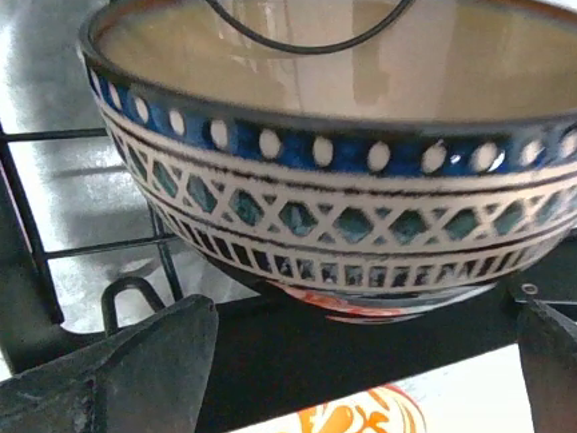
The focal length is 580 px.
Question: Pick the farther one: the spot at (x=498, y=62) or the spot at (x=163, y=194).
Answer: the spot at (x=498, y=62)

Question: When you look at this picture and think about how far things are from the camera, which would you say is nearer, the spot at (x=557, y=22) or the spot at (x=540, y=245)?
Answer: the spot at (x=540, y=245)

Question: depth from camera for the spot at (x=186, y=251)
Answer: approx. 211 mm

